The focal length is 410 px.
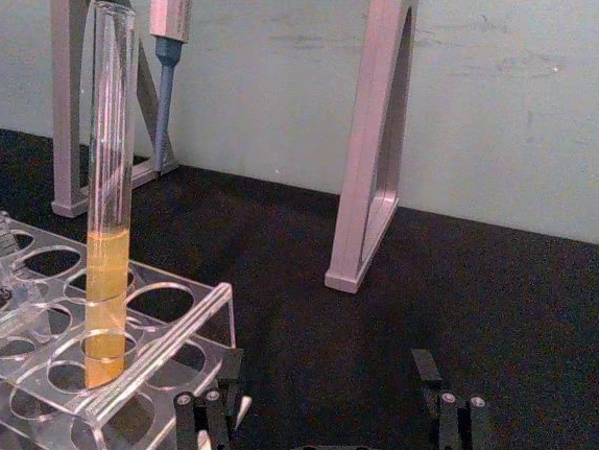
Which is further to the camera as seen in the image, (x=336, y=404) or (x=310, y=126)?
(x=310, y=126)

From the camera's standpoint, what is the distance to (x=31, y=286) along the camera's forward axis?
7.60 inches

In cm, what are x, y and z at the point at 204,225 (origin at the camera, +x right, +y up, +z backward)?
(-9.1, 0.0, -39.4)

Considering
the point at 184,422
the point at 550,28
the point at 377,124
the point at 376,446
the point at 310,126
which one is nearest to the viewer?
the point at 184,422

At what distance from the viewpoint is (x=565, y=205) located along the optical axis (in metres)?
0.39

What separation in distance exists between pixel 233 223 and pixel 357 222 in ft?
0.48

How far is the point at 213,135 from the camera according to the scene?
0.51 meters

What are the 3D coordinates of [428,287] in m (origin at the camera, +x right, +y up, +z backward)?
(0.101, -0.049, -0.318)

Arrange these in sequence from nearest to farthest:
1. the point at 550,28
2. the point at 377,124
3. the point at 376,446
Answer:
the point at 376,446, the point at 377,124, the point at 550,28

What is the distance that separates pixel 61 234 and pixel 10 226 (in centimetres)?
14.4

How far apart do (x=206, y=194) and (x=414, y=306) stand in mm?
262

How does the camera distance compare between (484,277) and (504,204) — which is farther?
(504,204)

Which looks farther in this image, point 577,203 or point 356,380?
point 577,203

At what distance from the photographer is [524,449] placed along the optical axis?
0.20m

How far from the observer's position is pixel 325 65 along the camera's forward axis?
0.42 meters

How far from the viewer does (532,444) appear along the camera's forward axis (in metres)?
0.20

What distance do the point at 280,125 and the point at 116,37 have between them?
12.35 inches

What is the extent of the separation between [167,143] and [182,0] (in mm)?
232

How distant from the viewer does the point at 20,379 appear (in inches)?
5.42

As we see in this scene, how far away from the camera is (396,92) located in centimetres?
35.3

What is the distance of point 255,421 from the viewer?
212 mm

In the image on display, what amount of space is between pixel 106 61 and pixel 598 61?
0.38 m

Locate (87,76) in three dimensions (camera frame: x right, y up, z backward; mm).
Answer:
(-280, 196, -548)
